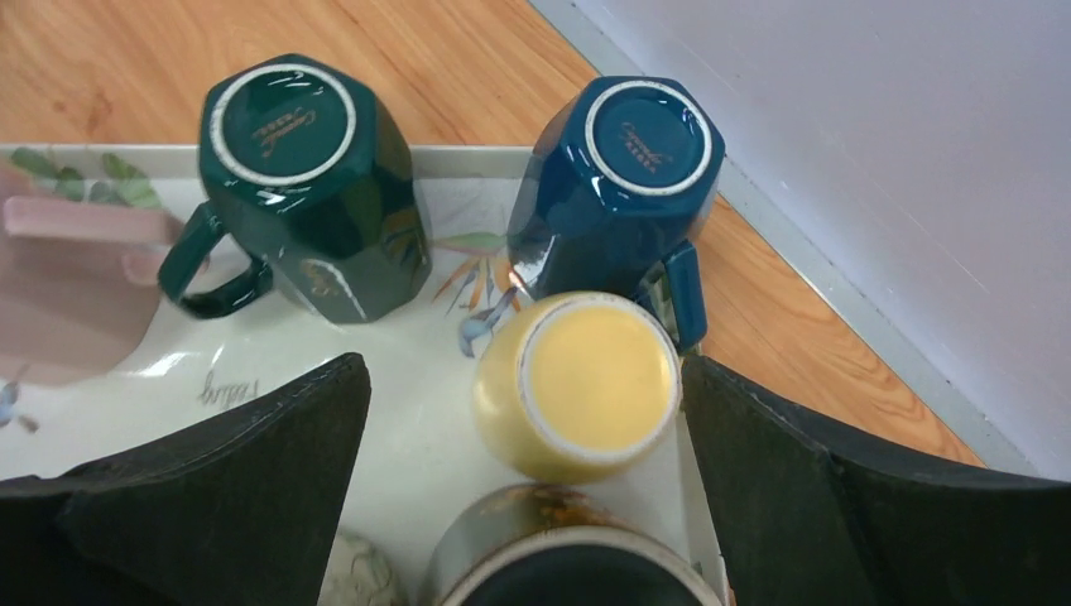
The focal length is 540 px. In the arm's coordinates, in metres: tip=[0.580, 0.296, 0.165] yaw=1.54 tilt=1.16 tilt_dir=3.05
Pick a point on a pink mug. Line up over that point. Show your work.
Pink mug: pixel (80, 258)
Going straight down, the gripper lands at: (498, 383)
Error right in the picture ≈ -0.172 m
Error up in the picture ≈ 0.055 m
Picture right, in the arm's axes = (cos(yaw), sin(yaw)) = (cos(1.54), sin(1.54)) = (0.031, 1.000)
Picture up, in the arm's axes = (-sin(yaw), cos(yaw)) = (-1.000, 0.031)
Move = error right · picture right + error up · picture up = -0.172 · (0.031, 1.000) + 0.055 · (-1.000, 0.031) = (-0.060, -0.170) m
New position = tip + move = (0.580, 0.296) + (-0.060, -0.170) = (0.520, 0.126) m
Length of the move = √((-0.060)² + (-0.170)²) = 0.180 m
Lined up to begin with (within 0.02 m)? 0.180 ≥ 0.02, so no
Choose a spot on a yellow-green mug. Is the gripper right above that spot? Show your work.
Yellow-green mug: pixel (577, 371)
Going straight down, the gripper lands at: (498, 383)
Error right in the picture ≈ 0.026 m
Error up in the picture ≈ 0.003 m
Picture right, in the arm's axes = (cos(yaw), sin(yaw)) = (cos(1.54), sin(1.54)) = (0.031, 1.000)
Picture up, in the arm's axes = (-sin(yaw), cos(yaw)) = (-1.000, 0.031)
Move = error right · picture right + error up · picture up = 0.026 · (0.031, 1.000) + 0.003 · (-1.000, 0.031) = (-0.002, 0.026) m
New position = tip + move = (0.580, 0.296) + (-0.002, 0.026) = (0.578, 0.322) m
Length of the move = √((-0.002)² + 0.026²) = 0.026 m
Lined up (within 0.02 m)? 0.026 ≥ 0.02, so no
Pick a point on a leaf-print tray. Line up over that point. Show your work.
Leaf-print tray: pixel (206, 365)
Going straight down, the gripper lands at: (498, 383)
Error right in the picture ≈ -0.138 m
Error up in the picture ≈ 0.019 m
Picture right, in the arm's axes = (cos(yaw), sin(yaw)) = (cos(1.54), sin(1.54)) = (0.031, 1.000)
Picture up, in the arm's axes = (-sin(yaw), cos(yaw)) = (-1.000, 0.031)
Move = error right · picture right + error up · picture up = -0.138 · (0.031, 1.000) + 0.019 · (-1.000, 0.031) = (-0.023, -0.137) m
New position = tip + move = (0.580, 0.296) + (-0.023, -0.137) = (0.557, 0.159) m
Length of the move = √((-0.023)² + (-0.137)²) = 0.139 m
Lined up to begin with (within 0.02 m)? 0.139 ≥ 0.02, so no
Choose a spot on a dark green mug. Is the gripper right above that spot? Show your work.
Dark green mug: pixel (302, 150)
Going straight down, the gripper lands at: (498, 383)
Error right in the picture ≈ -0.066 m
Error up in the picture ≈ 0.072 m
Picture right, in the arm's axes = (cos(yaw), sin(yaw)) = (cos(1.54), sin(1.54)) = (0.031, 1.000)
Picture up, in the arm's axes = (-sin(yaw), cos(yaw)) = (-1.000, 0.031)
Move = error right · picture right + error up · picture up = -0.066 · (0.031, 1.000) + 0.072 · (-1.000, 0.031) = (-0.074, -0.064) m
New position = tip + move = (0.580, 0.296) + (-0.074, -0.064) = (0.506, 0.232) m
Length of the move = √((-0.074)² + (-0.064)²) = 0.098 m
Lined up (within 0.02 m)? 0.098 ≥ 0.02, so no
